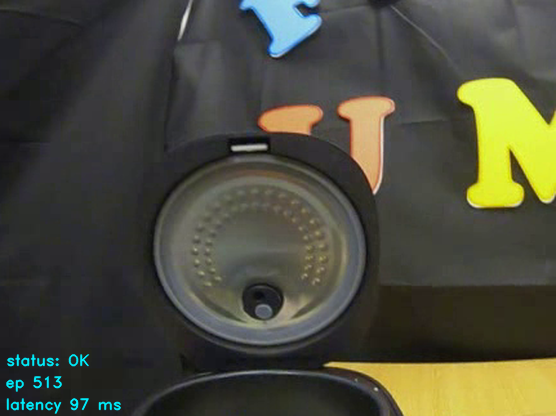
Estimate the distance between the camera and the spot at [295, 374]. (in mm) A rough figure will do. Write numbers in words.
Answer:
Three hundred thirty millimetres.
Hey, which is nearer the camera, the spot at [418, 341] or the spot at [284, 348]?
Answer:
The spot at [284, 348].
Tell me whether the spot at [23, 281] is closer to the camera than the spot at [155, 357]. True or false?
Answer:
True.
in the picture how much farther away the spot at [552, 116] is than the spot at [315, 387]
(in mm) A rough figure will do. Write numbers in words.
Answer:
Three hundred five millimetres.
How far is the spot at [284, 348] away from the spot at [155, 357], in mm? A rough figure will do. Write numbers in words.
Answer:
Seven hundred three millimetres.
